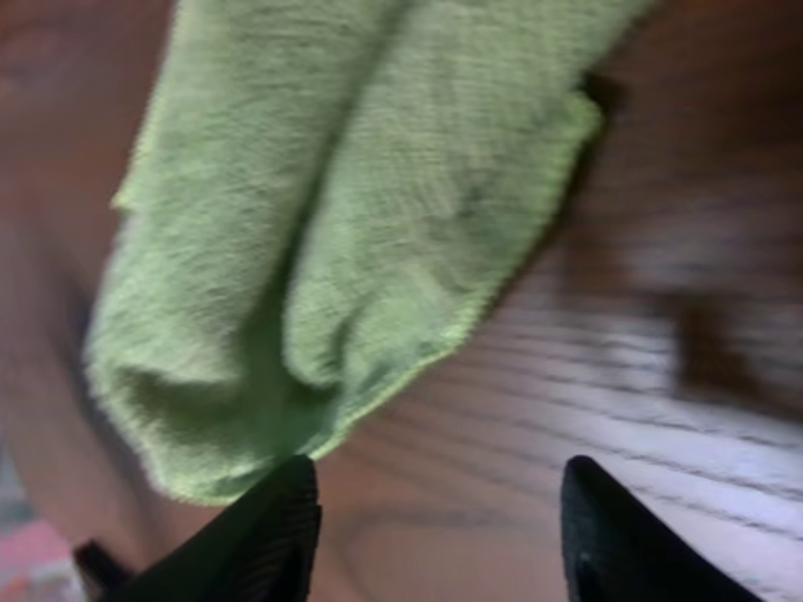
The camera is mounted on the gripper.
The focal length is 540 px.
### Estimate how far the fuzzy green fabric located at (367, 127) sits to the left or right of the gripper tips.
Left: 1.3 cm.

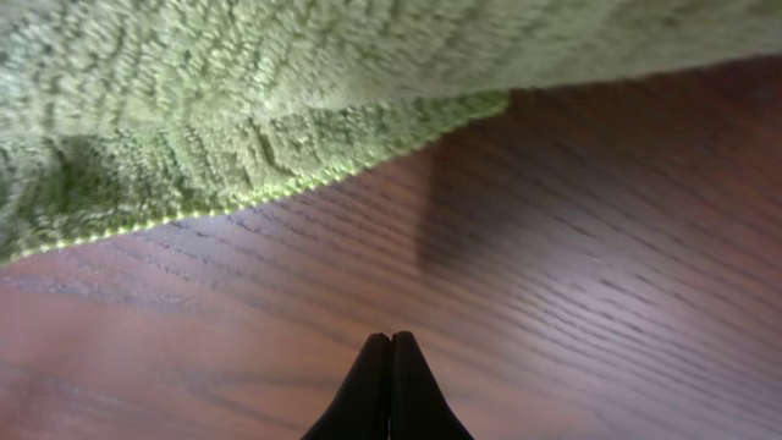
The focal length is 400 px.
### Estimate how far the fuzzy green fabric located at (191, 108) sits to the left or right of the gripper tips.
Left: 3.9 cm.

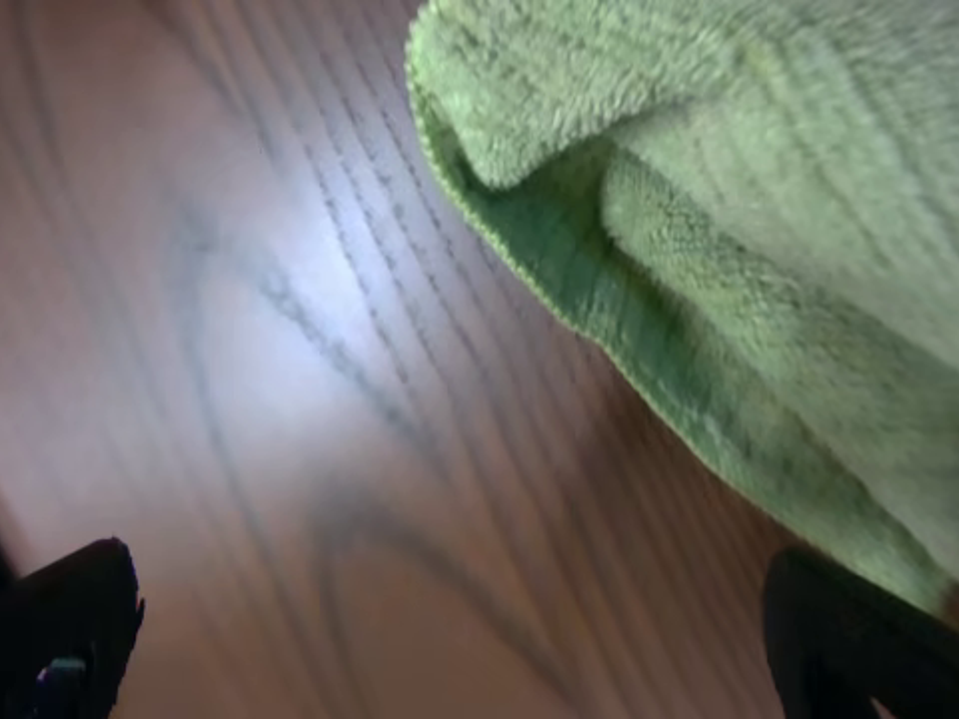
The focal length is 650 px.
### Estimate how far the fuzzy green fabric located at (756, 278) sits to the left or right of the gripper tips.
Right: 6.4 cm.

